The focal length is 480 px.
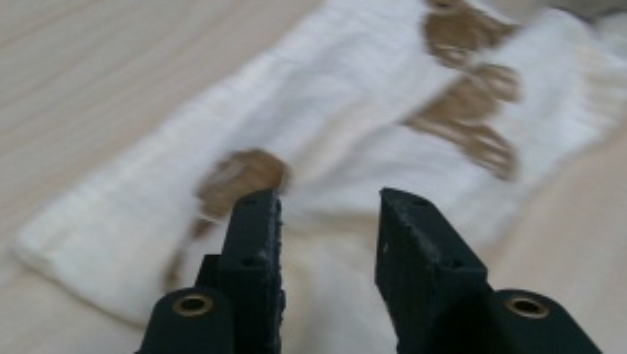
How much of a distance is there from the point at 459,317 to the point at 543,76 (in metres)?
0.191

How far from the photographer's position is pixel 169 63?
0.231 meters

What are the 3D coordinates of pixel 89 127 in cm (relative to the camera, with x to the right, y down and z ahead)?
(-9.7, -2.1, 20.4)

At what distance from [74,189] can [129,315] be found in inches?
2.32

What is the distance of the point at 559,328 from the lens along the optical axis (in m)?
0.066

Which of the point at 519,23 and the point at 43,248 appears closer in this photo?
the point at 43,248

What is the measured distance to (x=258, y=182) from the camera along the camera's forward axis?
0.175 meters

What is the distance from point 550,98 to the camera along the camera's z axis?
0.231 meters

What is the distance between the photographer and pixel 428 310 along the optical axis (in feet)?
0.250

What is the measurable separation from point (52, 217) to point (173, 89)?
8.0 cm

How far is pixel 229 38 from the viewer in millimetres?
245

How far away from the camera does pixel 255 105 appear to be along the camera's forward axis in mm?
221

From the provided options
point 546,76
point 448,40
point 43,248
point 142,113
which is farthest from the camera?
point 448,40

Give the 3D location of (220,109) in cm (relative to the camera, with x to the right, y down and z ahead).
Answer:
(-4.2, -3.0, 21.6)

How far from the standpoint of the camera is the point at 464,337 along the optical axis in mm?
76

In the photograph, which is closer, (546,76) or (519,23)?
(546,76)

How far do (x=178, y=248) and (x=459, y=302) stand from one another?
12.1 centimetres

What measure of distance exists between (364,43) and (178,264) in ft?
0.497

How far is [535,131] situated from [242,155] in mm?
133

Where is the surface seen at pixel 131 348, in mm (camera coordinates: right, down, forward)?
(-60, 57, 154)

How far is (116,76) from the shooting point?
22.2cm

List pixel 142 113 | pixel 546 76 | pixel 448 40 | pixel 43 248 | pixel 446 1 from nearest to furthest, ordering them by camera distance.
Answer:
1. pixel 43 248
2. pixel 142 113
3. pixel 546 76
4. pixel 448 40
5. pixel 446 1

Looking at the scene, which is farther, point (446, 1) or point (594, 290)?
point (446, 1)
